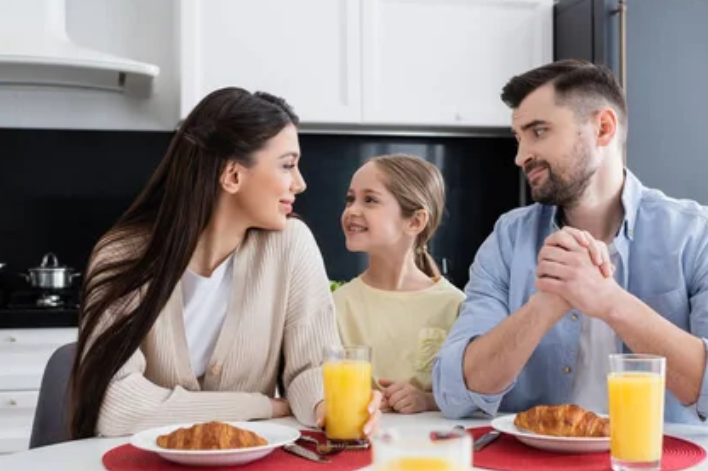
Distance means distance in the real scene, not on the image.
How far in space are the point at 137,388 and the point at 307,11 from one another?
207cm

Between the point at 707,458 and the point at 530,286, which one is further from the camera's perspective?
the point at 530,286

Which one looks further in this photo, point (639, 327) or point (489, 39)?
point (489, 39)

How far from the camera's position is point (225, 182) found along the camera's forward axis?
1.85 metres

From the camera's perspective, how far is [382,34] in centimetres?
342

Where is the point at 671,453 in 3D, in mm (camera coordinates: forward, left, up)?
(1293, -410, -281)

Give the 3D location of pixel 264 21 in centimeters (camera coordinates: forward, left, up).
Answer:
(331, 29, 70)

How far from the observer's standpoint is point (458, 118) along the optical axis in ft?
11.4

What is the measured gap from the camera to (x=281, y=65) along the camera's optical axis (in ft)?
10.9

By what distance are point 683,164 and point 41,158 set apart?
2.19 metres

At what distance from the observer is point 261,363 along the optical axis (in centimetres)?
178

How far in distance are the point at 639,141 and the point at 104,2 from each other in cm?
190

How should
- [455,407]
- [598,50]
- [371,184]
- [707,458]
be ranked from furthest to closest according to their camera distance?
[598,50], [371,184], [455,407], [707,458]

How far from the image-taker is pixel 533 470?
3.88 feet

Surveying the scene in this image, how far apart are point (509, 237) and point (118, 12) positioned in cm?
214

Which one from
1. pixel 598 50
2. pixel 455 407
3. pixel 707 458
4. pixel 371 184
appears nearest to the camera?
pixel 707 458

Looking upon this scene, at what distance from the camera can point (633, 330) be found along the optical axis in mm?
1511

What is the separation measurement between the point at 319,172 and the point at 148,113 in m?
0.65

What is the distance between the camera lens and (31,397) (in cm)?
297

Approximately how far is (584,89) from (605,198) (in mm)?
217

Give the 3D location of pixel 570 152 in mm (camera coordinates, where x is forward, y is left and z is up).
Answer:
(1947, -418, 161)

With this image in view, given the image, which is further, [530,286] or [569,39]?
[569,39]

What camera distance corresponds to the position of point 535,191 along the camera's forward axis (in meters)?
1.96
